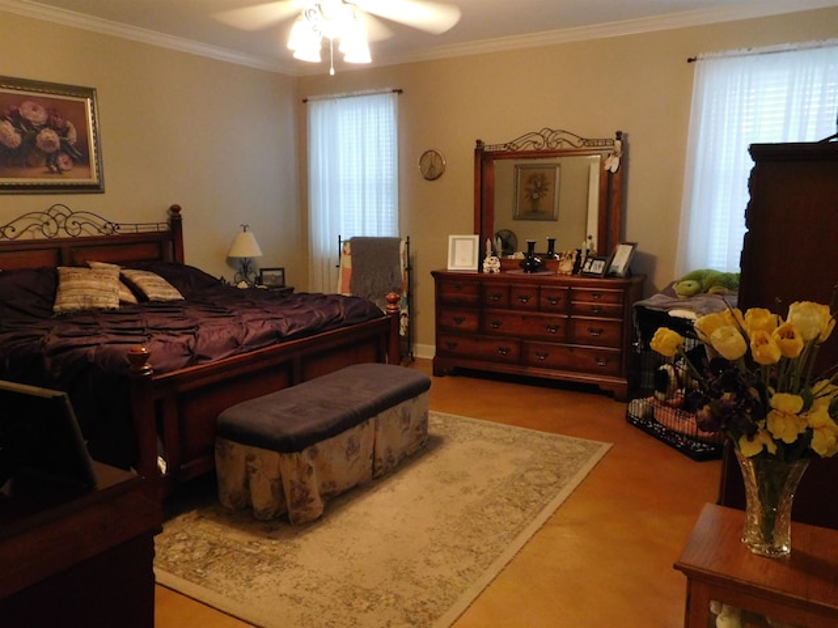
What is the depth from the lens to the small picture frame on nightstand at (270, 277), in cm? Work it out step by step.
Edges: (257, 278), (285, 278)
True size across the line of sight ≈ 24.5 cm
Size in pixels = 285 − 257 = 28 px
Focal length ≈ 660 px
Distance = focal length × true size / size in pixels = 660 × 24.5 / 28 = 577.5 cm
